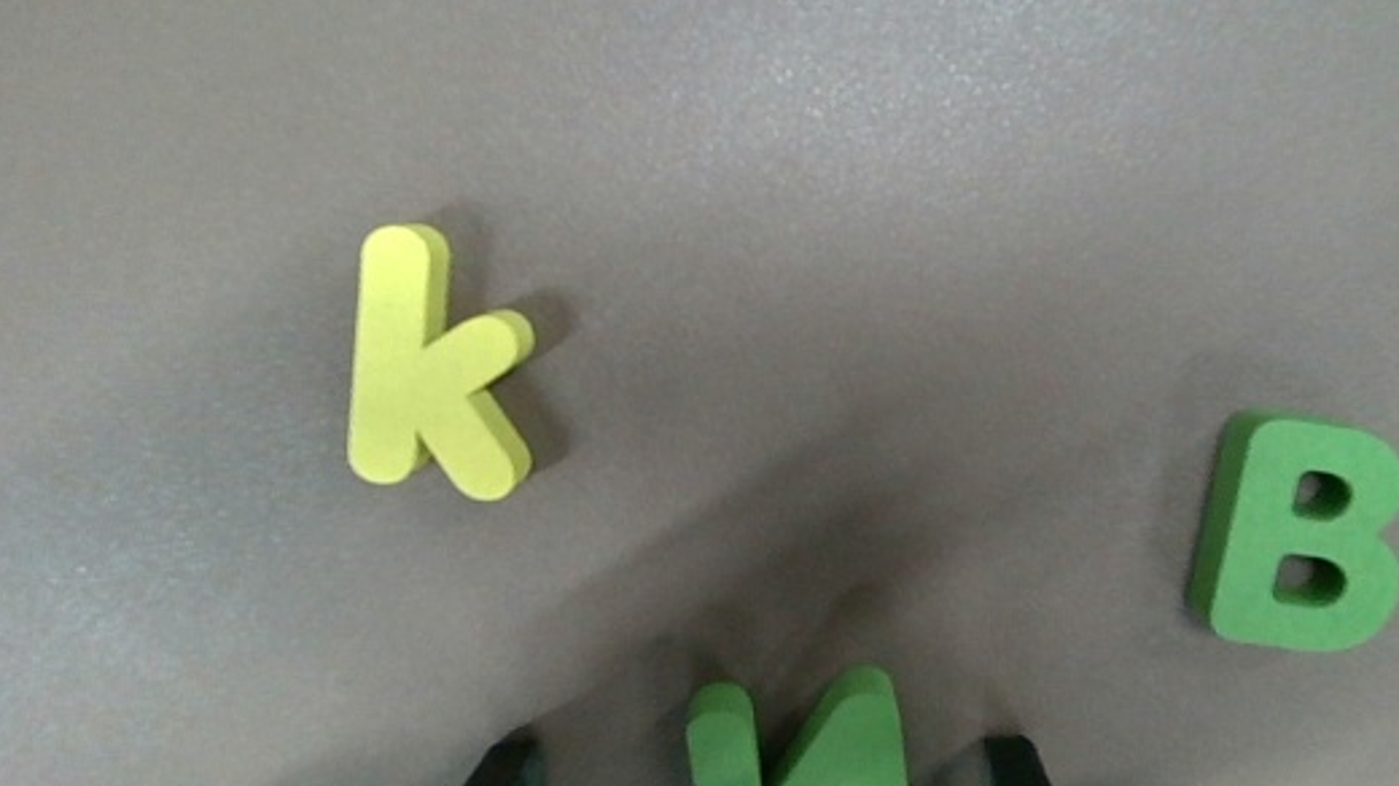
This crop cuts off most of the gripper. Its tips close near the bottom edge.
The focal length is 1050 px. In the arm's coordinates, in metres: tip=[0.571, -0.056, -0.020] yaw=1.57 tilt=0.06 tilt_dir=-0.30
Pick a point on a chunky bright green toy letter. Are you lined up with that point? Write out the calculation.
Chunky bright green toy letter: pixel (848, 757)
Going straight down, the gripper lands at: (765, 779)
Error right in the image: about 0.013 m
Error up in the image: about 0.015 m
Image right, in the arm's axes = (cos(yaw), sin(yaw)) = (cos(1.57), sin(1.57)) = (0.001, 1.000)
Image up, in the arm's axes = (-sin(yaw), cos(yaw)) = (-1.000, 0.001)
Move = error right * image right + error up * image up = 0.013 * (0.001, 1.000) + 0.015 * (-1.000, 0.001) = (-0.015, 0.013) m
Target = tip + move = (0.571, -0.056) + (-0.015, 0.013) = (0.556, -0.043) m
Distance to move = sqrt((-0.015)^2 + 0.013^2) = 0.01985 m
Lined up (within 0.02 m)? 0.01985 < 0.02, so yes
